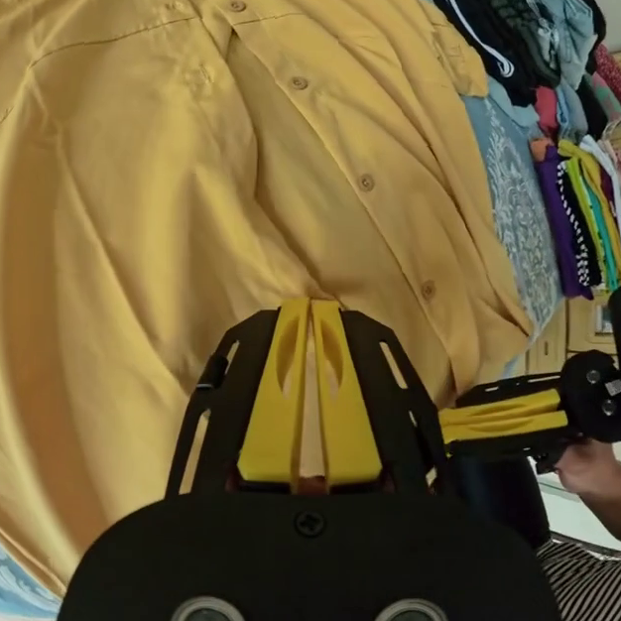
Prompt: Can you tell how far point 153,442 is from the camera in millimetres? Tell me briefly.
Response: Roughly 145 millimeters.

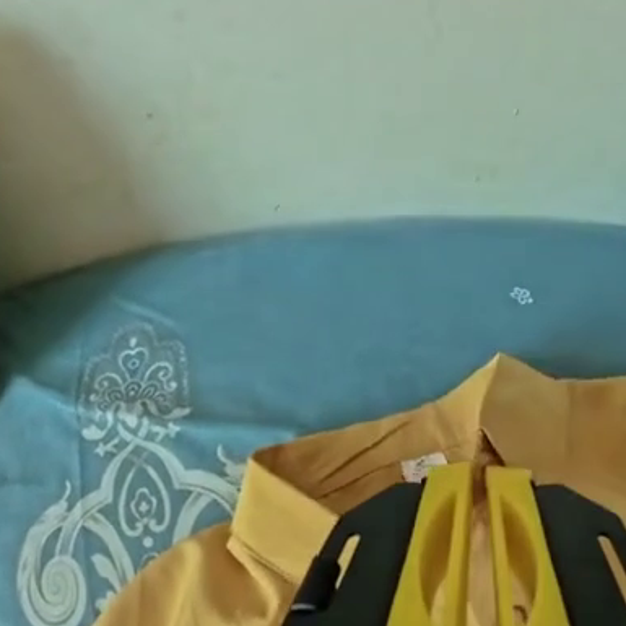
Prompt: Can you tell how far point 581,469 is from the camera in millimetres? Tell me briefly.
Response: Roughly 313 millimeters.

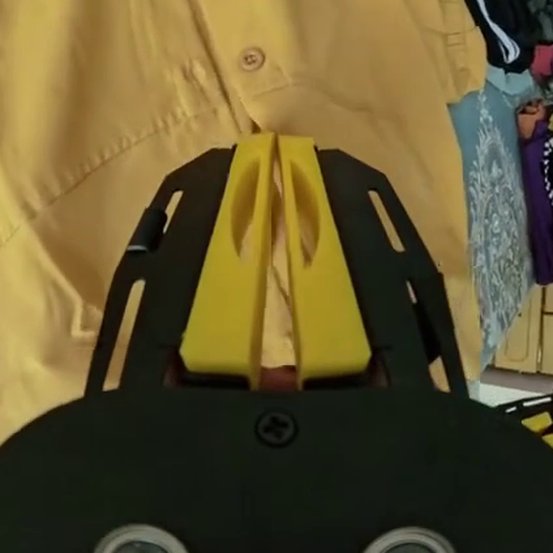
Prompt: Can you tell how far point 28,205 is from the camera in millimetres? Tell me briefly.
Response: Roughly 169 millimeters.

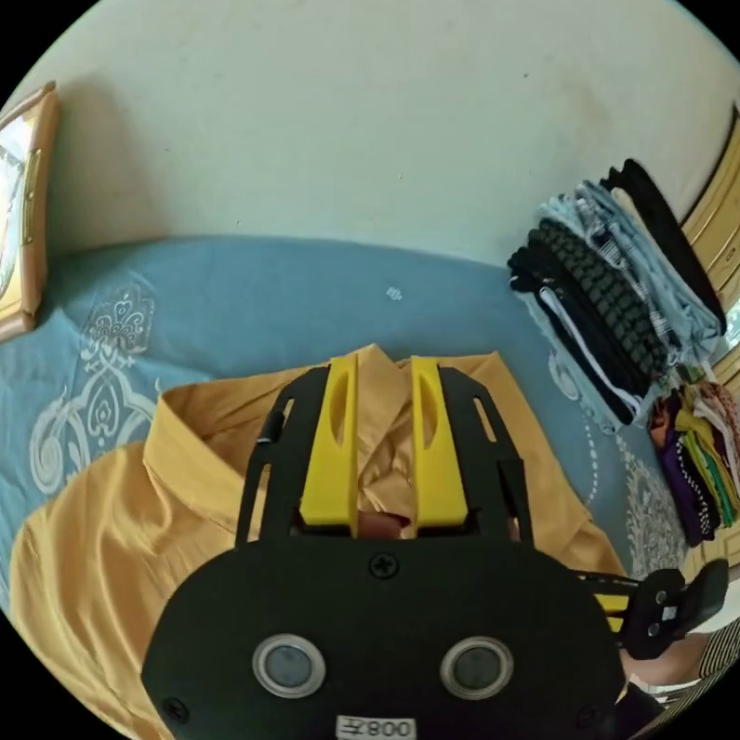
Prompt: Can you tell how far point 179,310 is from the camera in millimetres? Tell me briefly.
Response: Roughly 283 millimeters.

